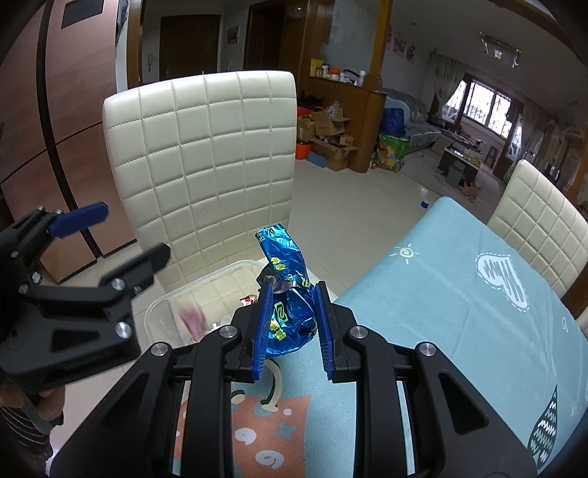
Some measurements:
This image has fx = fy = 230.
how far away is the spot at pixel <404, 330> from the camera in this shot
Use inches. Format: JSON
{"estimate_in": 8.4}
how far away is the spot at pixel <358, 346> from the camera in this shot
Use inches. Format: JSON
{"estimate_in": 2.7}
how far away is the spot at pixel <399, 77> from the camera in this shot
Use inches. Format: JSON
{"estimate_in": 120.7}
how far away is the spot at pixel <209, 91> from the camera in this shot
Use inches. Format: JSON
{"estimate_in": 12.8}
how far away is the spot at pixel <472, 167> from the camera in this shot
Use inches. Format: JSON
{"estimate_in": 84.5}
how far away is the spot at pixel <205, 245> from the camera in this shot
Use inches. Format: JSON
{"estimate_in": 19.6}
what is distance between the spot at pixel <205, 245> and the spot at pixel <358, 346>
Use inches. Format: JSON
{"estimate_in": 19.0}
Checking: how far is the spot at pixel <166, 72> from the spot at pixel <399, 77>? Use inches. Format: JSON
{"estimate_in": 156.5}
